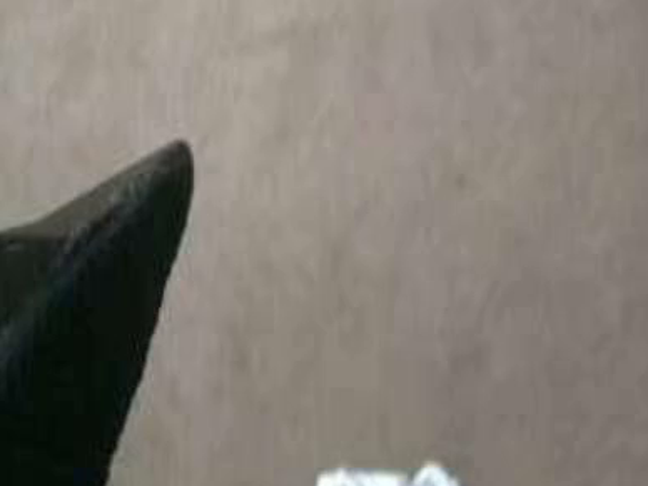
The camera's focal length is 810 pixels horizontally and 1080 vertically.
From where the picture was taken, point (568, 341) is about 12.0 inches away.
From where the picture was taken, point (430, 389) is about 12.0 inches away.
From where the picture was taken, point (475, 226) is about 13.0 inches away.
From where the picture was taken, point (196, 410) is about 12.4 inches away.
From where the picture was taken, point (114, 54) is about 15.6 inches away.
